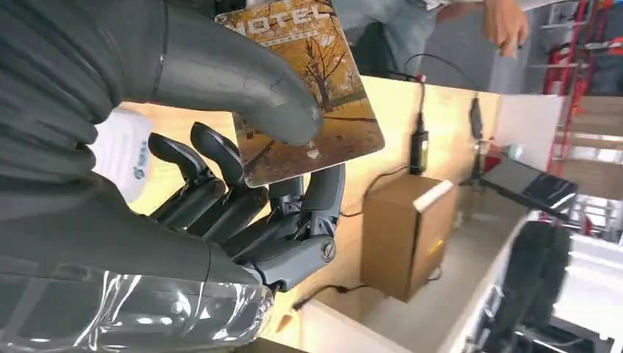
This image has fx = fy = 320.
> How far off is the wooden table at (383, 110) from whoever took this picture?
621 millimeters
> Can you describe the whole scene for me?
A black robotic hand is in the foreground, with a card showing a bare tree in autumn colours by its thumb. Behind it is a light wood surface with a brown cardboard box and some black cables. Further back, the view looks sideways, with part of a person, a dark chair and red shelving or framework blurred in the background.
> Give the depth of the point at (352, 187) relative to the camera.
604 millimeters
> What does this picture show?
It shows a black robotic hand with an autumn-coloured picture card, over a wooden tabletop with a cardboard box and cables in a workshop-like room.
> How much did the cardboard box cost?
The photo doesn't show what the box cost, so I can't tell.
